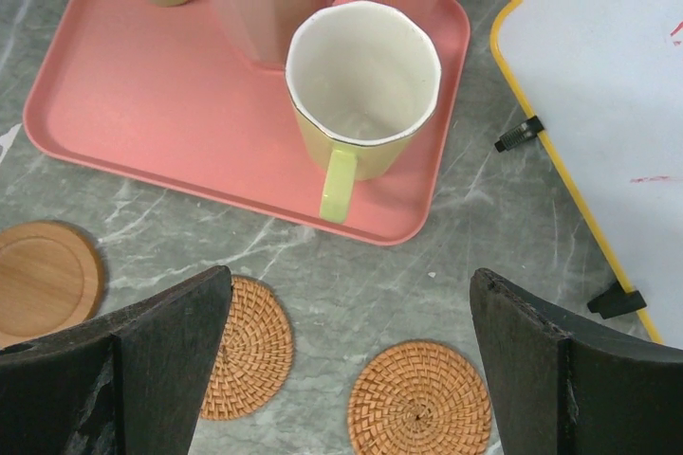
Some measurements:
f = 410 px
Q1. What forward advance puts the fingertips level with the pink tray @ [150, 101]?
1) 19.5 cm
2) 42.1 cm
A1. 1

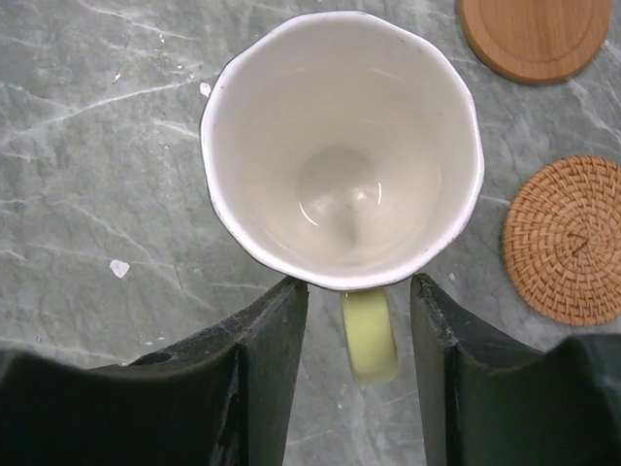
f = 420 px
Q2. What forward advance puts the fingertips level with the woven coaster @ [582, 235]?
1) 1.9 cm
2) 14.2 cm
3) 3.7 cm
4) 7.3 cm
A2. 4

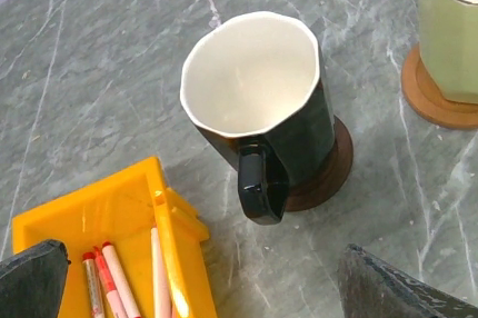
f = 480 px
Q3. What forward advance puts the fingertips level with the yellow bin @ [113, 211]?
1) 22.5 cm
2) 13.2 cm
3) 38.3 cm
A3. 2

